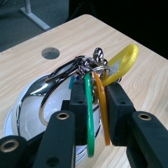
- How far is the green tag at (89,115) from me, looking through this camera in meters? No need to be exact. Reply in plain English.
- Its depth is about 0.08 m.
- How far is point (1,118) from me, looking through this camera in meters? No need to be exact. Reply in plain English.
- Its depth is about 0.29 m.
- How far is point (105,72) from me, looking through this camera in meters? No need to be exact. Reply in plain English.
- Its depth is about 0.11 m.
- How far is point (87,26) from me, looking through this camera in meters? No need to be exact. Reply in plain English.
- Its depth is about 0.52 m.
